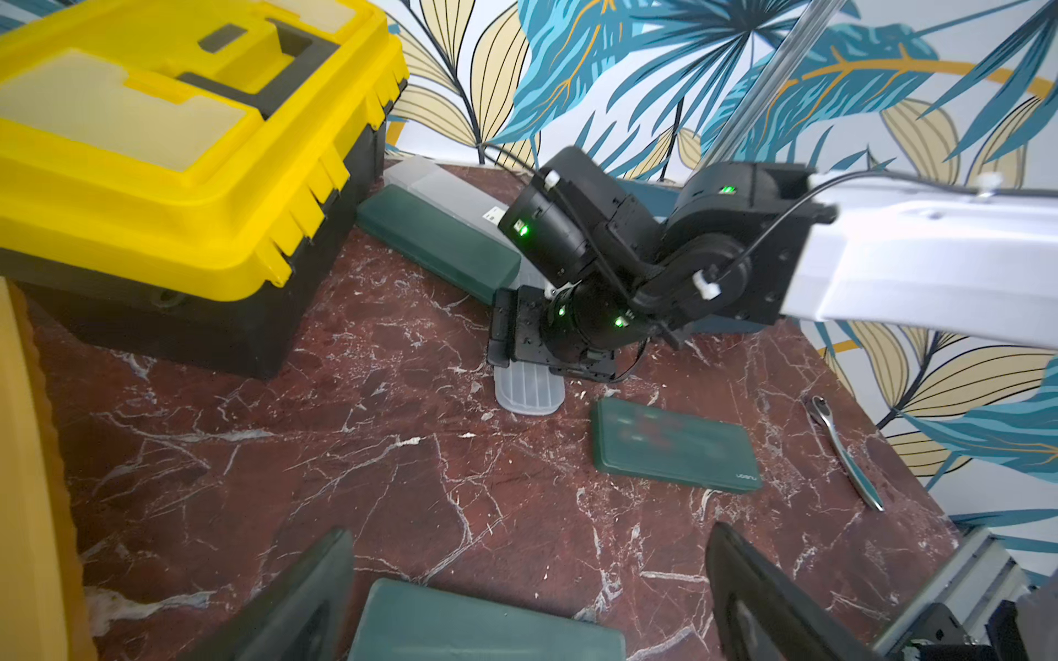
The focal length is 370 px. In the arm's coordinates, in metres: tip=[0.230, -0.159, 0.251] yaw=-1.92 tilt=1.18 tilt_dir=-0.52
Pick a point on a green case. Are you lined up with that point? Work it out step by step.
Green case: at (652, 444)
Going straight down, the gripper lands at: (412, 604)
Gap right in the picture: about 0.225 m
Gap up in the picture: about 0.136 m
Picture right, in the arm's axes = (cos(yaw), sin(yaw)) = (cos(-1.92), sin(-1.92)) = (-0.342, -0.940)
Picture up, in the arm's axes = (-sin(yaw), cos(yaw)) = (0.940, -0.342)
Move = gap right * picture right + gap up * picture up = 0.225 * (-0.342, -0.940) + 0.136 * (0.940, -0.342) = (0.051, -0.258) m
New position = tip + move = (0.230, -0.159) + (0.051, -0.258) = (0.281, -0.417) m
Distance to move = sqrt(0.051^2 + (-0.258)^2) = 0.263 m
Lined up (within 0.02 m)? 0.263 >= 0.02, so no
